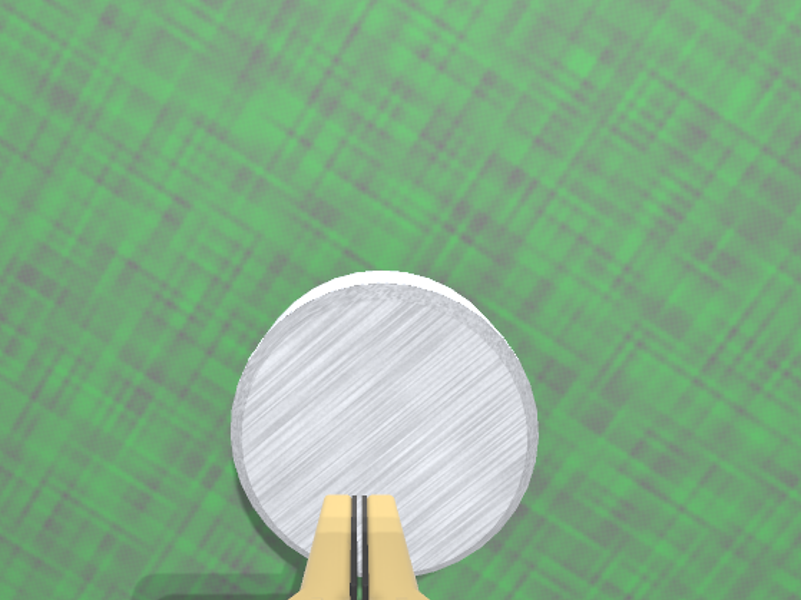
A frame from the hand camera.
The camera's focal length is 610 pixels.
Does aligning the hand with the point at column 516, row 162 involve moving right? Yes
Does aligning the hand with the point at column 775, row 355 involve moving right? Yes
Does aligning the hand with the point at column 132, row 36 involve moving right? No
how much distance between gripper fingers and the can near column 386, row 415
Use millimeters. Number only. 57
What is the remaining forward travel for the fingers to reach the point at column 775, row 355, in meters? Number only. 0.089
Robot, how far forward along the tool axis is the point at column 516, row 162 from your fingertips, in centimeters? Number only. 9.2
